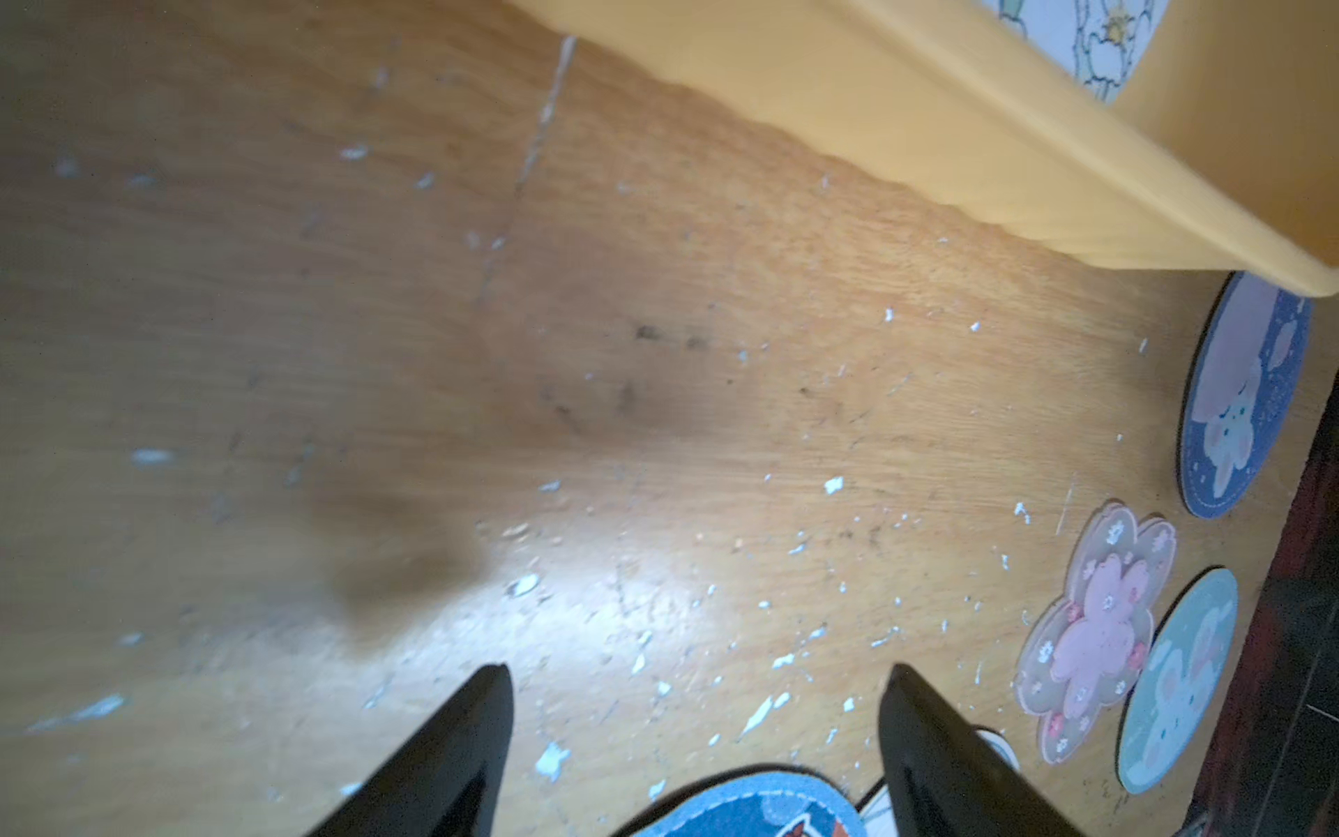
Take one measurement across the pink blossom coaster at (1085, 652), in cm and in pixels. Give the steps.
Real size ≈ 14.6 cm
Edge pixels: (1039, 743), (1156, 518)
Size in pixels = sqrt((1156 - 1039)^2 + (743 - 518)^2) = 254 px
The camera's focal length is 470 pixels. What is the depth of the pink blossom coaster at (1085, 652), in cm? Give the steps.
Distance = focal length * real size / size in pixels = 470 * 14.6 / 254 = 27.0 cm
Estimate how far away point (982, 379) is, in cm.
18.7
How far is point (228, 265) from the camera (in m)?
0.084
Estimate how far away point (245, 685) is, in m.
0.098
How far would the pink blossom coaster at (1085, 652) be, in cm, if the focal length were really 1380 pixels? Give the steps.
Distance = focal length * real size / size in pixels = 1380 * 14.6 / 254 = 79.3 cm
